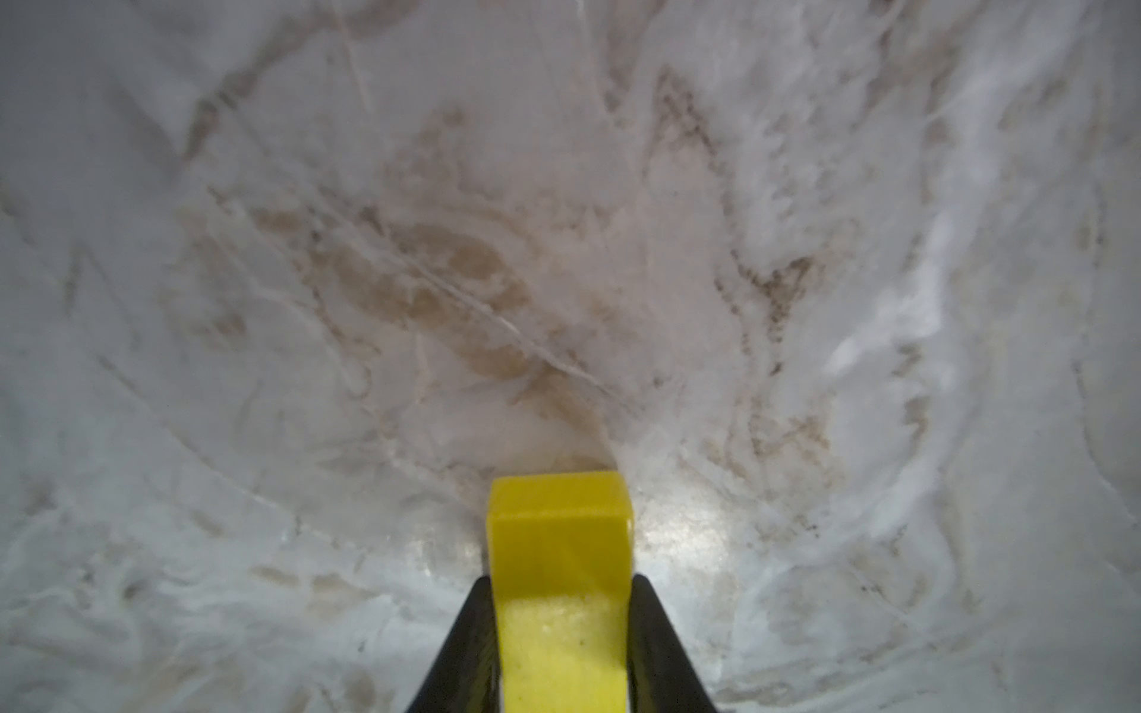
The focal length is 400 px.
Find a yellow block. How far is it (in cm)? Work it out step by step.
Position in the image: (560, 521)
Edge pixels: (492, 592), (630, 592)
Apparent size = 630 - 492 = 138 px
Real size ~ 2.8 cm
Distance from the camera = focal length * real size / apparent size = 400 * 2.8 / 138 = 8.1 cm
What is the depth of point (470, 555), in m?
0.10
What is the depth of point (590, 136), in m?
0.07
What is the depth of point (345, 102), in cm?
6.6
